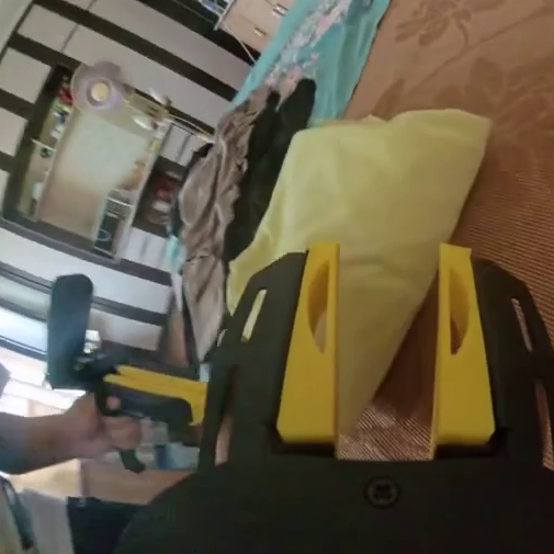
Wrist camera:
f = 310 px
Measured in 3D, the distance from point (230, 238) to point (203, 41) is 3962mm.
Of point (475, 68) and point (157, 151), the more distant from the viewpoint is point (157, 151).
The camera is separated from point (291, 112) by 630mm.
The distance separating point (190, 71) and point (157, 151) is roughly 1070mm.
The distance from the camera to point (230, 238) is 646mm.
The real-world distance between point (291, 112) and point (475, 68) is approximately 448mm.
